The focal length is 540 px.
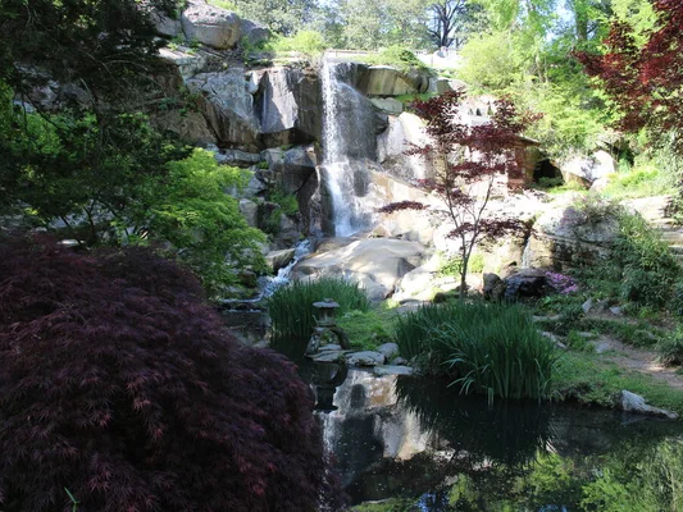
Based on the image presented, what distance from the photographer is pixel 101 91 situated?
180 inches

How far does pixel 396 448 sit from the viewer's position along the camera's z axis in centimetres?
415

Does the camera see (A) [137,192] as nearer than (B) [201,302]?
No

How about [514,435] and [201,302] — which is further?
[514,435]

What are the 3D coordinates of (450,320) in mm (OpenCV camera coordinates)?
(1212, 722, 6117)

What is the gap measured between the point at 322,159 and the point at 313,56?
13.2ft

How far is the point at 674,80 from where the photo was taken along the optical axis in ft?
19.5

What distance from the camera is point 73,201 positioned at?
4317 millimetres

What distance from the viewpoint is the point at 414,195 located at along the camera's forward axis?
16.4 m

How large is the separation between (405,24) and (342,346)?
3457 centimetres

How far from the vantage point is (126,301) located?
87.8 inches

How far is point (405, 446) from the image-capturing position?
4.24 meters

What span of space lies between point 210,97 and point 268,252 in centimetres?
599

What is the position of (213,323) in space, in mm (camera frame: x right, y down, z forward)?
(-548, 287, 2313)

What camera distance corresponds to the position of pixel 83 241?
470cm

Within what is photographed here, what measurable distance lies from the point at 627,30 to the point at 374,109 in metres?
13.8

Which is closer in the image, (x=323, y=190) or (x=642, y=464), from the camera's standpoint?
(x=642, y=464)

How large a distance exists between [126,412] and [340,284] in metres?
7.39

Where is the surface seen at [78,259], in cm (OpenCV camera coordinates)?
(-117, 1, 240)

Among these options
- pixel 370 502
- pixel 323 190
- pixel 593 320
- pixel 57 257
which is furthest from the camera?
pixel 323 190

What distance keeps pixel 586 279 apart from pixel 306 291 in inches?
178

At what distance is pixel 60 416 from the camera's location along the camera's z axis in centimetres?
168

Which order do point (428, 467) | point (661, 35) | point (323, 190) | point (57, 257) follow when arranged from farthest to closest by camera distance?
point (323, 190) > point (661, 35) > point (428, 467) > point (57, 257)
